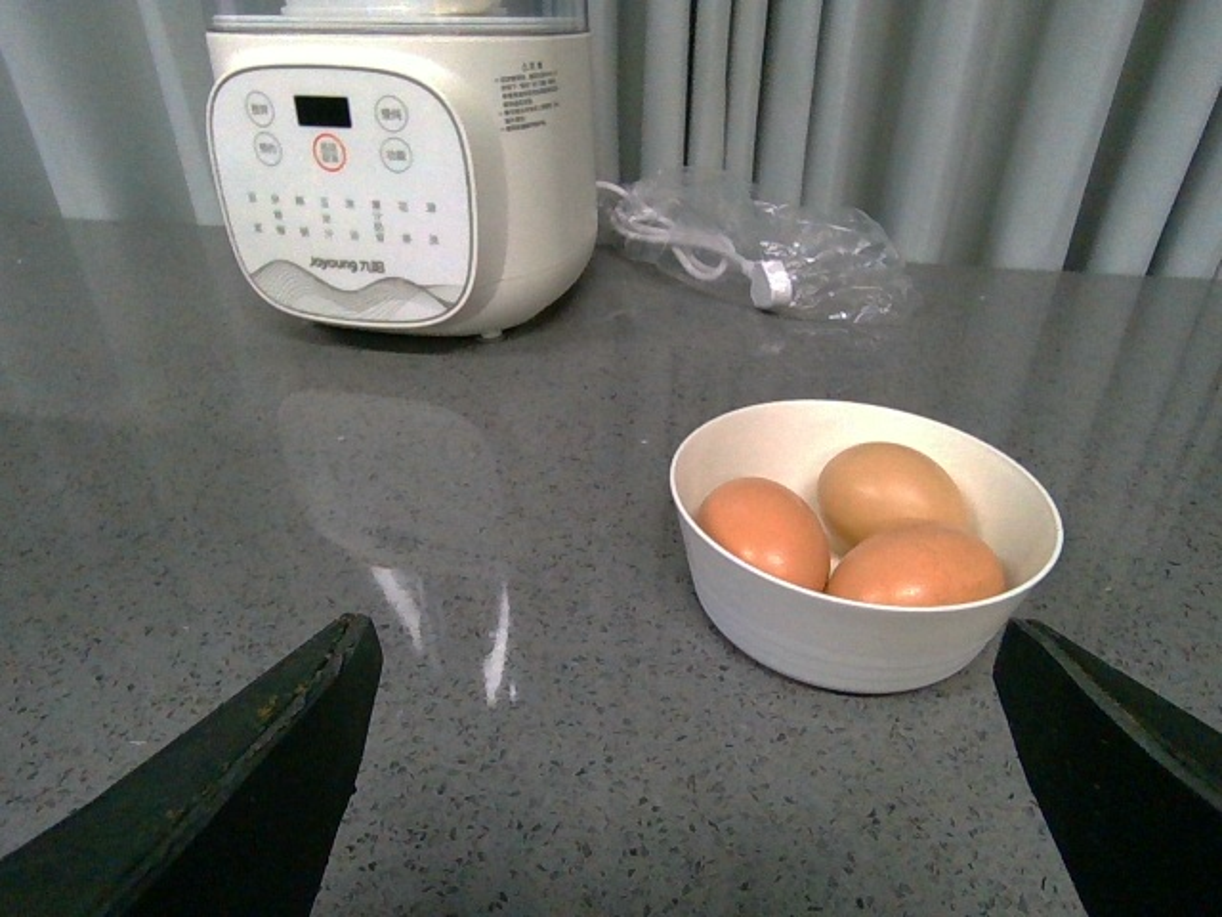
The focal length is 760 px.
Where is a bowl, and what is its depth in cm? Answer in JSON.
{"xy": [825, 640], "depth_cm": 20.7}
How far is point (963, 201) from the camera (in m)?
0.61
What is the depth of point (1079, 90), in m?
0.55
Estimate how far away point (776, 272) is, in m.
0.50
